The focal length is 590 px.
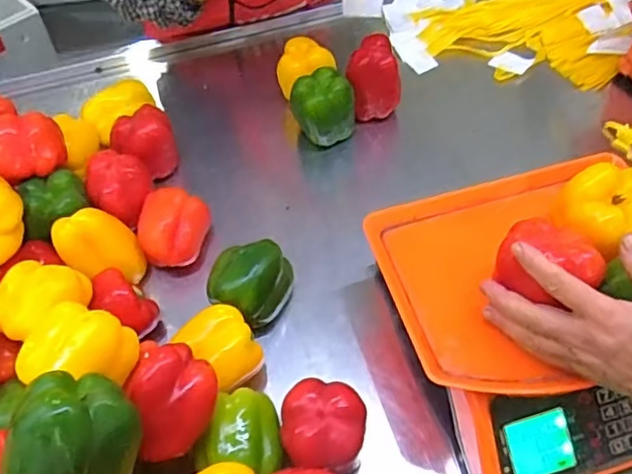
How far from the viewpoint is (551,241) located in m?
0.48

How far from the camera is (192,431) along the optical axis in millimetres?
494

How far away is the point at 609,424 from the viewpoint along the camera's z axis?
535mm

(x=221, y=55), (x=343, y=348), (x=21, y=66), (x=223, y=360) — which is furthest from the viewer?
(x=21, y=66)

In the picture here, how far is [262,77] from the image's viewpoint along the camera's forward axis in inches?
39.97

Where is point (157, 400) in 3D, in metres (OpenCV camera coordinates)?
(-0.129, 0.134, 0.479)

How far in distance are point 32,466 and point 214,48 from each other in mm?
776

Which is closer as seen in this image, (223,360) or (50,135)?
(223,360)

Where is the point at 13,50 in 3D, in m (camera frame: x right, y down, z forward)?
(-1.080, -0.665, 2.097)

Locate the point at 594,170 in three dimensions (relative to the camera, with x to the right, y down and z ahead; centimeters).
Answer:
(25.1, -6.0, 53.0)

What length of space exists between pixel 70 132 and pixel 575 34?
2.527 feet

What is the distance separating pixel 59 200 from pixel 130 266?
109 millimetres

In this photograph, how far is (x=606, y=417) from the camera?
0.53 meters

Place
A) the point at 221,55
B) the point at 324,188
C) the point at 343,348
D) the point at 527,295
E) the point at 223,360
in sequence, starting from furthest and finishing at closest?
the point at 221,55 → the point at 324,188 → the point at 343,348 → the point at 223,360 → the point at 527,295

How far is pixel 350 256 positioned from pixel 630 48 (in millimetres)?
532

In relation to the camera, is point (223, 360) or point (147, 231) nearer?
point (223, 360)

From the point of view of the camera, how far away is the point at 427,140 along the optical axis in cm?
82.5

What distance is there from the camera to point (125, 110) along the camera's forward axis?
0.79 m

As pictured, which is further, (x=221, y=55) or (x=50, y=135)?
(x=221, y=55)

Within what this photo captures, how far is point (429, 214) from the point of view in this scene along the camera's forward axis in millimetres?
593

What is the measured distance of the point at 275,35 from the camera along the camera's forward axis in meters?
1.01

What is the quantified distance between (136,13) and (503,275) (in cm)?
59.3

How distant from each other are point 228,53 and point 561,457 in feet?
2.60
